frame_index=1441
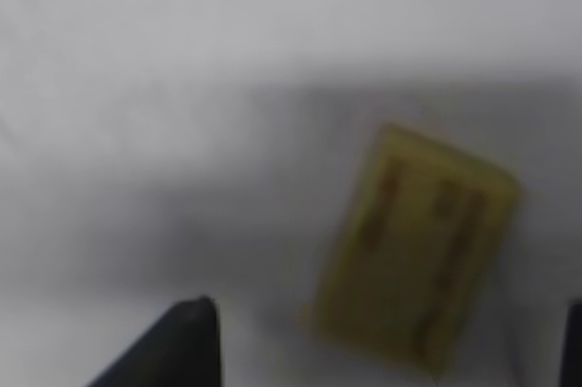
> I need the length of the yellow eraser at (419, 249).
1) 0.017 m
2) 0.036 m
2
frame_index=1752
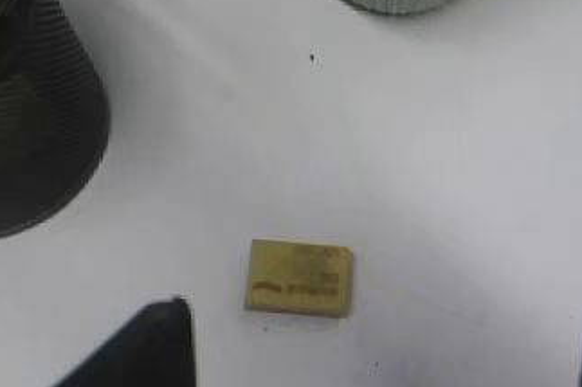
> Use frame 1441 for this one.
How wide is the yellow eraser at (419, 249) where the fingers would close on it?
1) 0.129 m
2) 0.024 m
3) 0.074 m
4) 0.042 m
2
